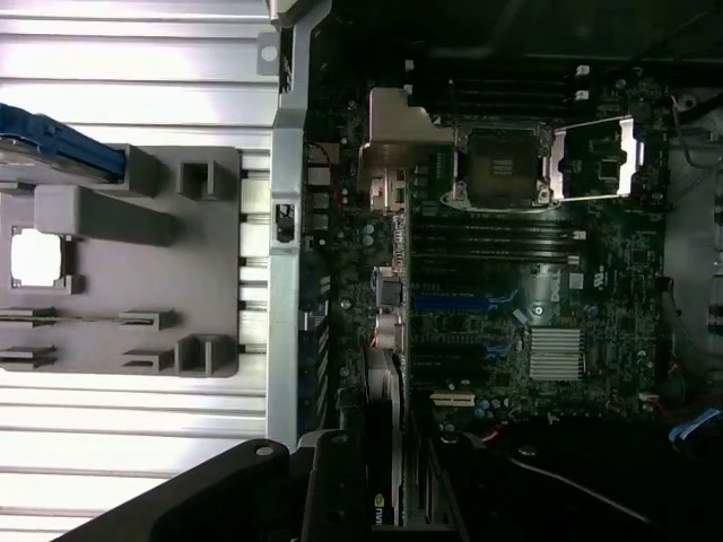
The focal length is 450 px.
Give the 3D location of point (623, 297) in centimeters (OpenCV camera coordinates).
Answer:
(22.7, 1.8, 38.1)

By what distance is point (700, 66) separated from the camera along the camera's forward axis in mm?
376

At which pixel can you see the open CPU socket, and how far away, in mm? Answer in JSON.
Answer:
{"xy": [497, 169], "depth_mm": 378}

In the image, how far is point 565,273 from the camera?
38.1 cm

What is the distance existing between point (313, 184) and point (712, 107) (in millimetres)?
360

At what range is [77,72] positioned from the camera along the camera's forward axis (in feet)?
1.339

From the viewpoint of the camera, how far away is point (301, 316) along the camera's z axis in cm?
24.2

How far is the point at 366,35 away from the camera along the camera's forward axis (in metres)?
0.348

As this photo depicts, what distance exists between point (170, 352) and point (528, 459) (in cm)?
36.8

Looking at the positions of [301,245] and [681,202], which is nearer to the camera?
[301,245]

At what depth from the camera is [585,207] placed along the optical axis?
38.0cm

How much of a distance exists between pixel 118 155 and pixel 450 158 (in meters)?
0.274

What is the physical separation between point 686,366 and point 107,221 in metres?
0.481

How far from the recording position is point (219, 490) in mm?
85

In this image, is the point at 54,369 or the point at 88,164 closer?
the point at 88,164

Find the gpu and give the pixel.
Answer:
(388, 507)

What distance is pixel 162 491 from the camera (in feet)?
0.274

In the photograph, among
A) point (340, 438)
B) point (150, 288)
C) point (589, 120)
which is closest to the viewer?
point (340, 438)

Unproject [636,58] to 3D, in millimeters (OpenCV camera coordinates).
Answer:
(230, -182, 366)
